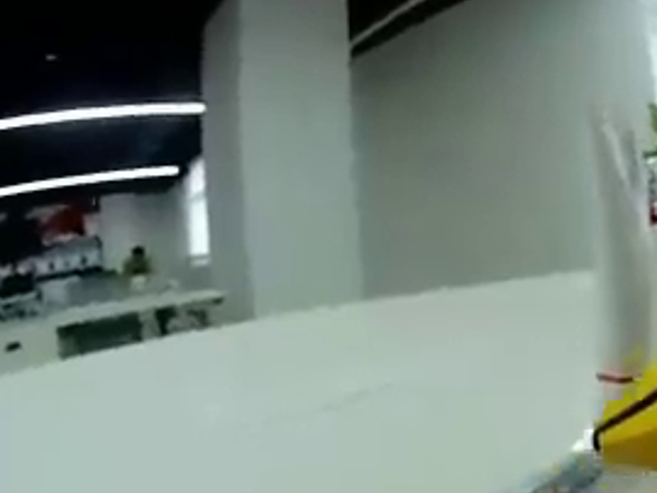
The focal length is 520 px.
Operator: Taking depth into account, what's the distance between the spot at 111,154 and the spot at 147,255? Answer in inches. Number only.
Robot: 45.2
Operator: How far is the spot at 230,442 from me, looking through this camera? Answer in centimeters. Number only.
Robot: 32.0
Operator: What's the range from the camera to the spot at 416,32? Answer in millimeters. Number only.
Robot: 3620
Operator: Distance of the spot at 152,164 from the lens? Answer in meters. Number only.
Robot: 5.284
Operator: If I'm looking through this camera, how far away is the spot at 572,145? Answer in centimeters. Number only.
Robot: 259.7
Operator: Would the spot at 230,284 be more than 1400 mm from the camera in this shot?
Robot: Yes
